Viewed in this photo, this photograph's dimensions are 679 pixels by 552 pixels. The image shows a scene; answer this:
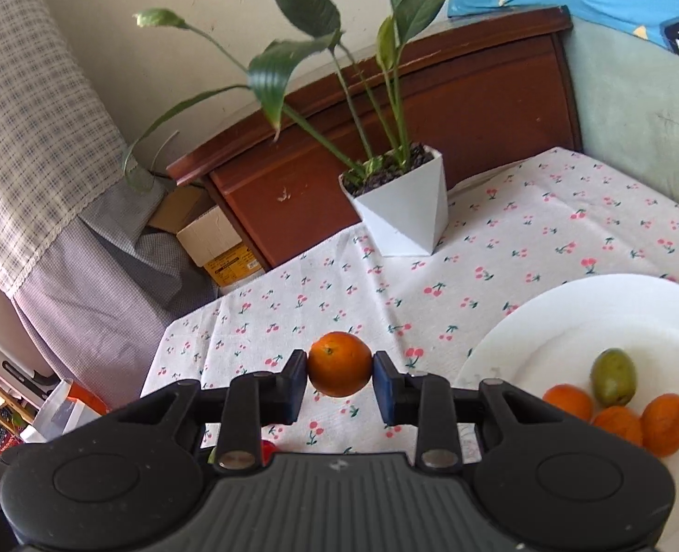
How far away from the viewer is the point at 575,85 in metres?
0.308

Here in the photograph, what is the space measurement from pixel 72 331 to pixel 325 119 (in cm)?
51.8

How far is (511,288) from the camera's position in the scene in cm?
23.8

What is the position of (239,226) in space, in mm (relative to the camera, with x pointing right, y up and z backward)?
(-117, 58, -392)

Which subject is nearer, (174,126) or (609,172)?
(609,172)

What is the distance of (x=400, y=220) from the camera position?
29.2cm

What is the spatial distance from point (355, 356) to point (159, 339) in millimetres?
492

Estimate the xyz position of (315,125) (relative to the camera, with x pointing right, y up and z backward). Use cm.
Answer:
(-2.4, 15.0, -32.2)

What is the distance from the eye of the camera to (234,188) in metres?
0.358

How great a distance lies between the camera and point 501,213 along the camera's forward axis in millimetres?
311

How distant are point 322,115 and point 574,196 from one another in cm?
26.1

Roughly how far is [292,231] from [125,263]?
28.9cm

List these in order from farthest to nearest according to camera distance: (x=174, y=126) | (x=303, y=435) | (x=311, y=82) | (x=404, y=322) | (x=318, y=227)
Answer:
(x=174, y=126), (x=318, y=227), (x=311, y=82), (x=404, y=322), (x=303, y=435)

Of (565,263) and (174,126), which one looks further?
(174,126)

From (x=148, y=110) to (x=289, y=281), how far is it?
60.4cm

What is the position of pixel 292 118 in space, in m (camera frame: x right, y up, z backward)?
(-0.043, 0.145, -0.294)

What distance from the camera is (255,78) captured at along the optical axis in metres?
0.130

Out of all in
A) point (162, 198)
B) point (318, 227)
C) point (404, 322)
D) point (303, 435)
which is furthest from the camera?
point (162, 198)

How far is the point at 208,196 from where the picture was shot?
0.723m

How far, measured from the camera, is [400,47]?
9.73 inches

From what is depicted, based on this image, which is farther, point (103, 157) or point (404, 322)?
point (103, 157)

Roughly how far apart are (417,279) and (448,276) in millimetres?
28

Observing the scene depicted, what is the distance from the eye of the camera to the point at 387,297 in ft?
0.953
